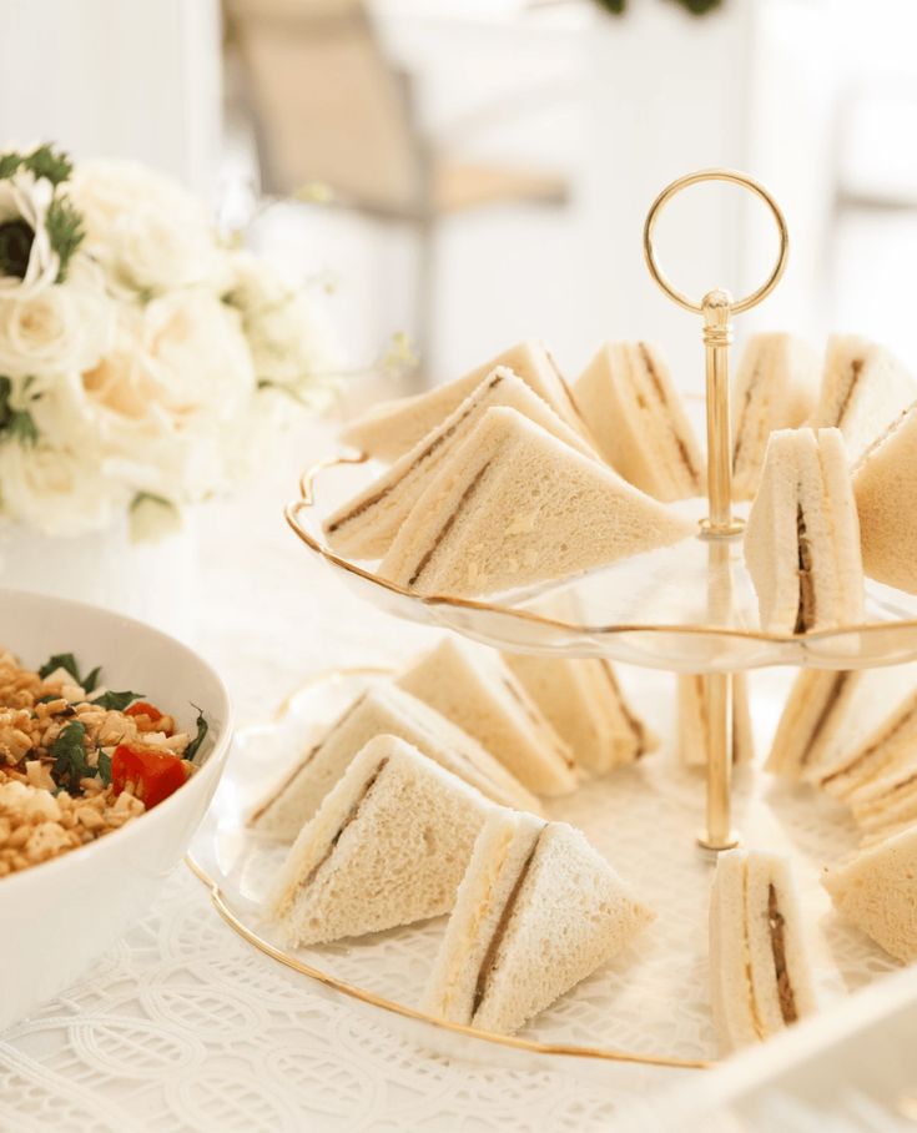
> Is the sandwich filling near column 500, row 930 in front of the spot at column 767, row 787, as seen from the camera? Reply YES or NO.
YES
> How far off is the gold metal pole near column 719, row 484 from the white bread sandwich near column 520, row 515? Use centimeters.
about 8cm
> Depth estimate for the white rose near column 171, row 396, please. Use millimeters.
about 833mm
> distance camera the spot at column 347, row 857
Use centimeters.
about 68cm
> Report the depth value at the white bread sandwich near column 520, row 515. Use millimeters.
about 677mm
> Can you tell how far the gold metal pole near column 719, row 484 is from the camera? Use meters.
about 0.71m
